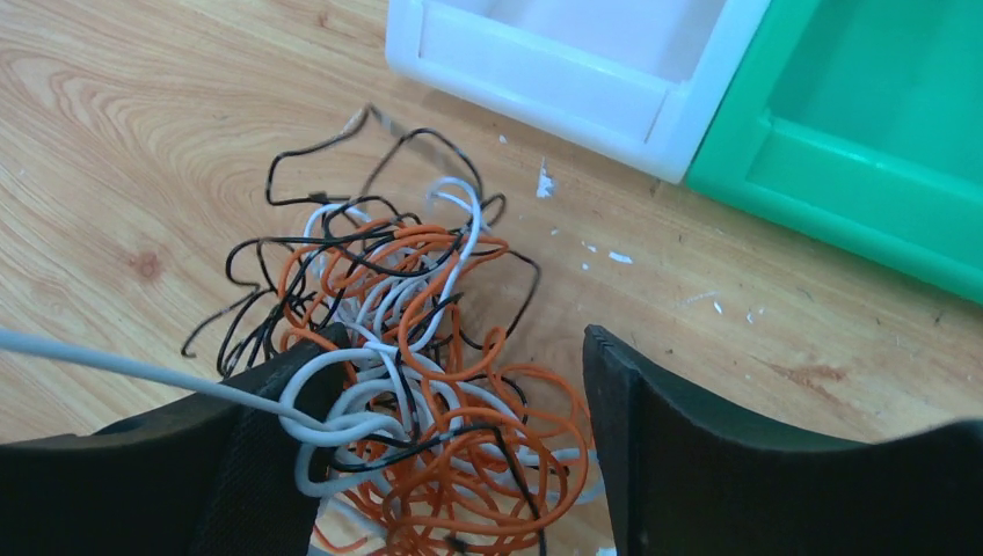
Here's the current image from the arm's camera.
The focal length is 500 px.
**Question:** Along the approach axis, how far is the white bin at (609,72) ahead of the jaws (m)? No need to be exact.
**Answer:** around 0.07 metres

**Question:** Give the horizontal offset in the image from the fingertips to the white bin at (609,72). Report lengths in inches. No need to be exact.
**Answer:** right: 2 inches

